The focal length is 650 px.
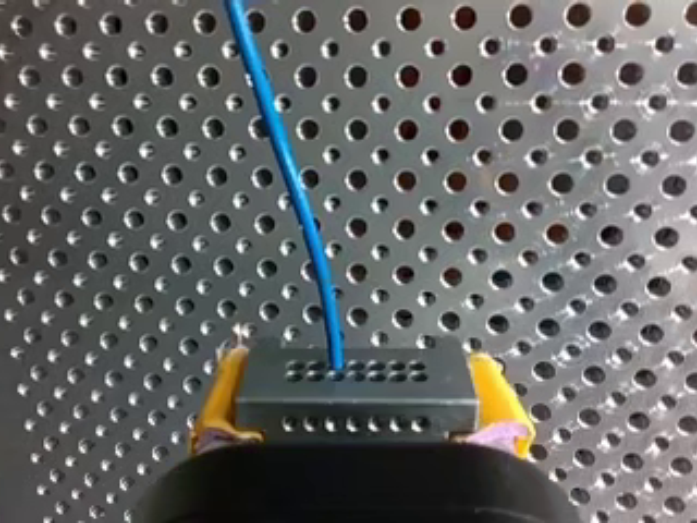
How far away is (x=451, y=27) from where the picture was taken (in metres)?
0.247

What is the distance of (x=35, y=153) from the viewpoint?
291 mm

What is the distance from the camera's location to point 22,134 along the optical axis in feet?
0.951

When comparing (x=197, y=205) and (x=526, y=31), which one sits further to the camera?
(x=197, y=205)

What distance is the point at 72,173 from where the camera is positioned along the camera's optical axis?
11.45 inches

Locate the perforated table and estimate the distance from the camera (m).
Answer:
(604, 177), 0.253 m

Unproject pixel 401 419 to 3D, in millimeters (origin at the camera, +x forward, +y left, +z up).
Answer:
(109, -9, -26)

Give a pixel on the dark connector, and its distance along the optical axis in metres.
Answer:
(358,386), 0.111 metres

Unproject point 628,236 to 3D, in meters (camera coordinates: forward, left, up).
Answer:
(0.258, -0.110, 0.010)

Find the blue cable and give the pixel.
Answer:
[303,197]

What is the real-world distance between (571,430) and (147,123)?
0.226 m

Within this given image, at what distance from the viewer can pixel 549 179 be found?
0.257 m

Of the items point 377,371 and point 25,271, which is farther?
point 25,271

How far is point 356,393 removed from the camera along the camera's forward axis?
4.32 inches

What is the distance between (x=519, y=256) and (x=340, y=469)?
0.202 meters

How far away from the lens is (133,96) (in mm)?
276

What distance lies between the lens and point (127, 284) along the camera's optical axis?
12.02 inches

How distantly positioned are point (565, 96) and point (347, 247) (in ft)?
0.339
